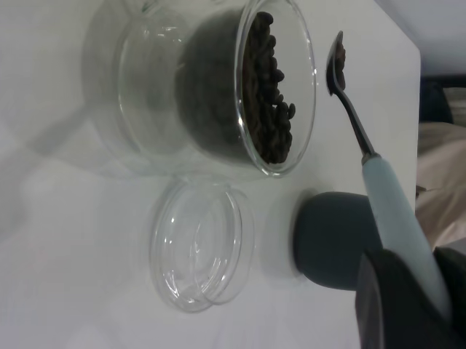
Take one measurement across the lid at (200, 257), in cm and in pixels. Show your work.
Physical size ≈ 8.7 cm
Edges: (194, 311), (210, 184)
Size in the image = sqrt((210 - 194)^2 + (311 - 184)^2) = 128 px
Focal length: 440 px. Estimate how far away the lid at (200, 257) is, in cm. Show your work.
Depth = focal length * physical size / size in the image = 440 * 8.7 / 128 = 29.9 cm
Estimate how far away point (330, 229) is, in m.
0.404
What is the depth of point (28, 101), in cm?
19.4
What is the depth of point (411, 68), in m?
0.854
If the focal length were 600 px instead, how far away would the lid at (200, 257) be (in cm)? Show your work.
Depth = focal length * physical size / size in the image = 600 * 8.7 / 128 = 40.8 cm
